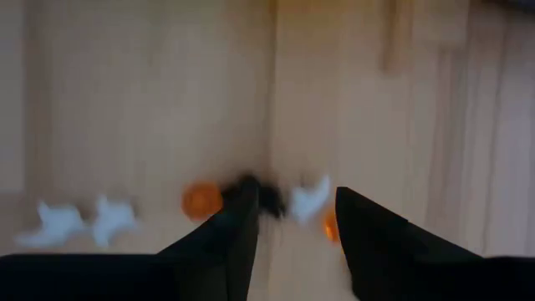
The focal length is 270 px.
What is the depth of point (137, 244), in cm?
16.0
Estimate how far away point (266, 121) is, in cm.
16.9
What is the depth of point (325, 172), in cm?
17.7
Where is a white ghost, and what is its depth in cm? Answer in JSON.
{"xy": [62, 221], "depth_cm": 15.0}
